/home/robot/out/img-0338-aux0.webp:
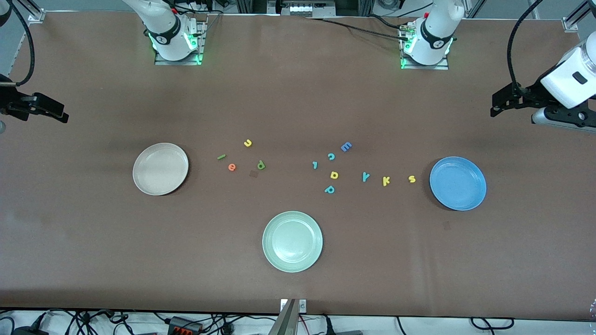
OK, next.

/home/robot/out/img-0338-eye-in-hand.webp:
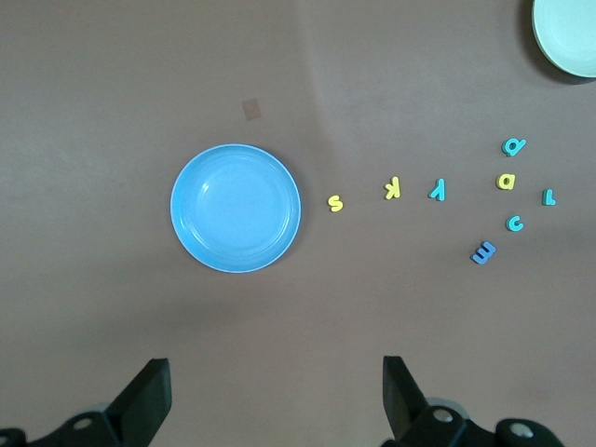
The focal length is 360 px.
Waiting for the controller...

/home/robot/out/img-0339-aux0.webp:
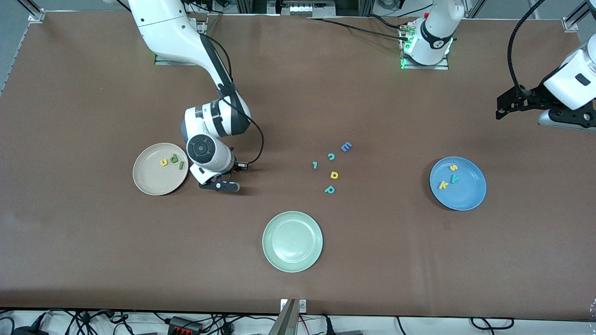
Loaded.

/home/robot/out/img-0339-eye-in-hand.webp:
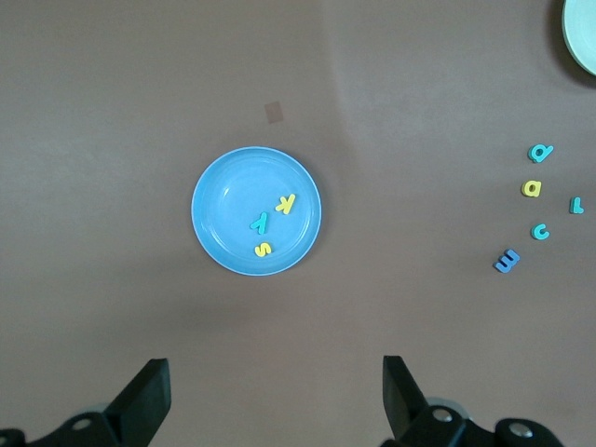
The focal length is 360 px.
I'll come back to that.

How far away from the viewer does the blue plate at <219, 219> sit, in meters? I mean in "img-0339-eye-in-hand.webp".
From where the picture was taken, the blue plate at <219, 219> is about 0.571 m away.
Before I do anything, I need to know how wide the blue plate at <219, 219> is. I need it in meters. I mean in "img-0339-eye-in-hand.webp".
From the image, the width of the blue plate at <219, 219> is estimated at 0.199 m.
